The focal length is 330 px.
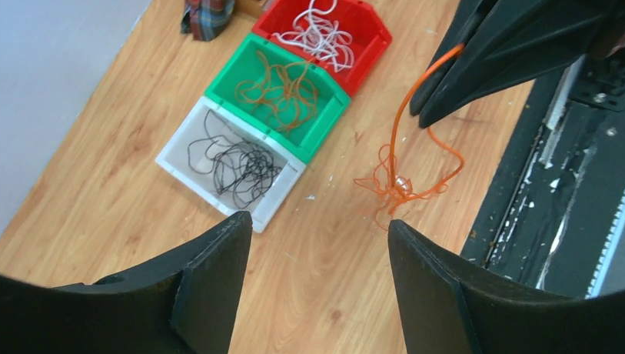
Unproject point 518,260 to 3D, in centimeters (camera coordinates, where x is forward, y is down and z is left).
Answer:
(43.4, 11.2, -27.7)

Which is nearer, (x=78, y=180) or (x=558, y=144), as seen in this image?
(x=558, y=144)

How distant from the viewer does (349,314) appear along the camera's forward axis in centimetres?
45.9

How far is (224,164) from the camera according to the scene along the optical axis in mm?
533

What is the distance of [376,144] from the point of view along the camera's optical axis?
51.1cm

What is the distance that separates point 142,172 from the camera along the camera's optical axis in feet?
1.894

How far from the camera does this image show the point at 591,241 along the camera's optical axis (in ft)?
1.378

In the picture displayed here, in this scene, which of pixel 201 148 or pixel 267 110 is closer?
pixel 201 148

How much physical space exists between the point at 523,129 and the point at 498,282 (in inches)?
19.11

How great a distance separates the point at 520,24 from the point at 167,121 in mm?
579

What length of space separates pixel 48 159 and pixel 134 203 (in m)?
0.207

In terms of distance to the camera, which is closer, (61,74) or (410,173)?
(410,173)

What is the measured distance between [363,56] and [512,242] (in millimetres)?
339

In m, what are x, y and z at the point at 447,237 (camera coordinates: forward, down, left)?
(0.459, 0.085, -0.189)

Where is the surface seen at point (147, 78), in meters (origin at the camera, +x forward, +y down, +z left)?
(0.623, -0.184, 0.308)

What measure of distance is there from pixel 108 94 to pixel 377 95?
50.0cm

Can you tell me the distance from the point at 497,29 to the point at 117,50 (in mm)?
714

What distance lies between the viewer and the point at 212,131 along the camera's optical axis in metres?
0.503

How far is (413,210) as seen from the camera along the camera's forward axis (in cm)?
47.6

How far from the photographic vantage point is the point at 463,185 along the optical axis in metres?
0.472

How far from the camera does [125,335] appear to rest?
0.057 metres
